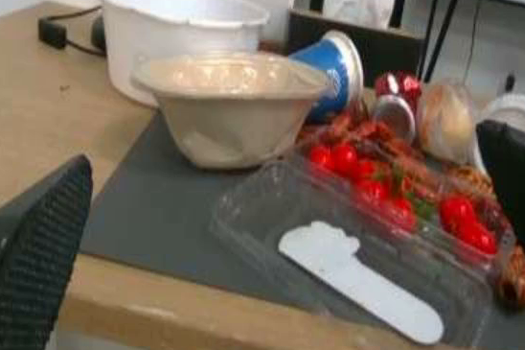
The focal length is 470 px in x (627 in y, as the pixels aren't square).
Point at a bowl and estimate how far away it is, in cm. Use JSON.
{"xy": [234, 106], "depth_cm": 40.6}
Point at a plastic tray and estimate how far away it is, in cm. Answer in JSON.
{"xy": [282, 198], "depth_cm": 40.4}
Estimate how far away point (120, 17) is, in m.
0.523
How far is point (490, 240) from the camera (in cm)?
37.0
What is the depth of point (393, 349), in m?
0.286
